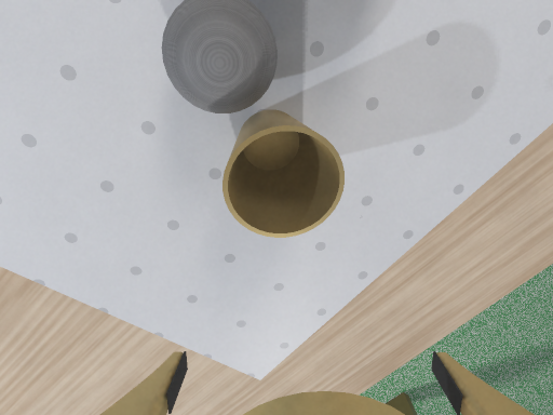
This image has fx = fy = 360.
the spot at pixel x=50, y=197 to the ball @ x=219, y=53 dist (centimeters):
19
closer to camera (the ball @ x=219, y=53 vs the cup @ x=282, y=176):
ball
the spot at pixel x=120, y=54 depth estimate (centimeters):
23
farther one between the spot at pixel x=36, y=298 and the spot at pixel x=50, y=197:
spot at pixel x=36, y=298
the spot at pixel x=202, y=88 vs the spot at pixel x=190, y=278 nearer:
spot at pixel x=202, y=88
